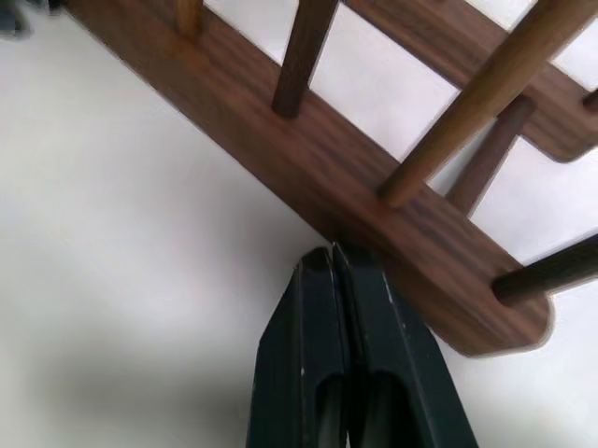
The distance between the lens and the surface at column 153, row 244 is 10.0 cm.
In camera coordinates, the surface at column 57, row 431 has a depth of 7.9 cm.
A string stretched from the surface at column 57, row 431 to the surface at column 109, row 204 would measure 5.5 cm.
With the surface at column 321, row 249 set to zero depth, the surface at column 237, row 177 sits at 2.4 cm.
From where the picture was taken, the surface at column 109, row 204 is about 10.2 cm away.
Of the surface at column 307, row 300 and the surface at column 141, row 200, the lower depth value goes to the surface at column 307, row 300.
The direct distance between the surface at column 153, row 244 and the surface at column 321, row 249 works out to 4.6 cm.
The surface at column 307, row 300 and the surface at column 237, row 177 sit about 5.6 cm from each other.
